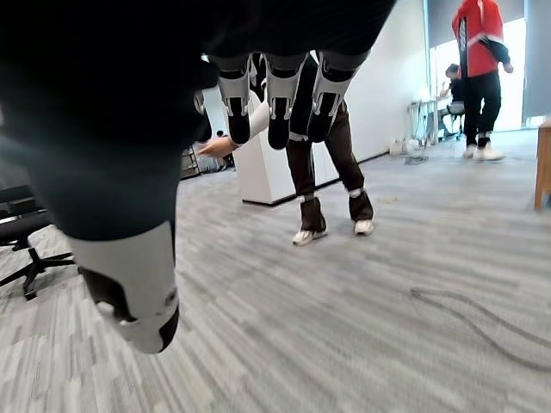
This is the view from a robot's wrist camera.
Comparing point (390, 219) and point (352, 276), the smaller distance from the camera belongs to point (352, 276).
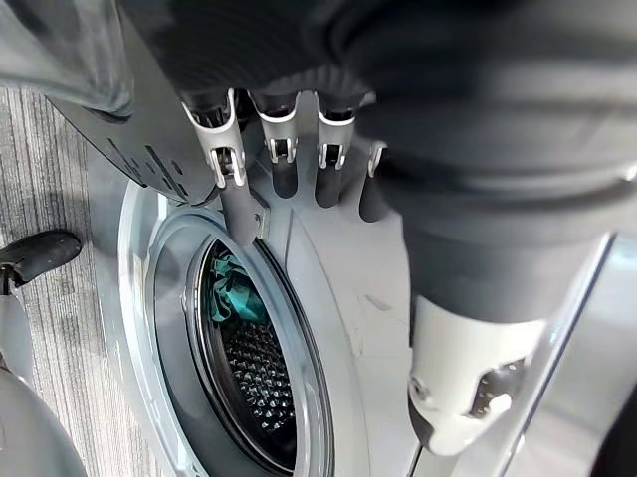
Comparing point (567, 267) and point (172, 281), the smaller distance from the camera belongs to point (567, 267).
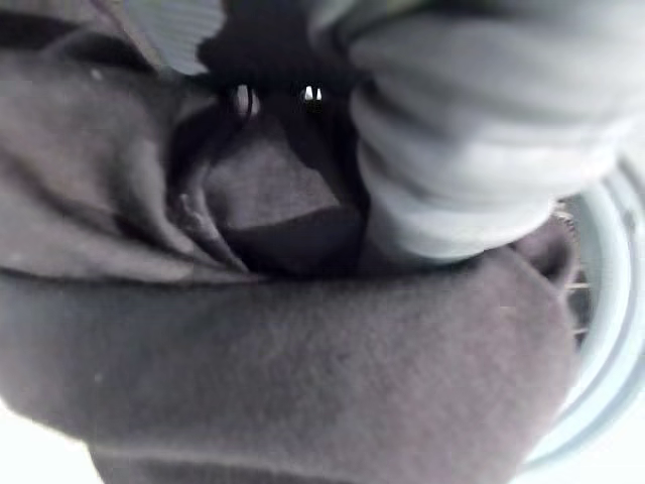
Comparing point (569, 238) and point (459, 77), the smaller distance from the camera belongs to point (459, 77).
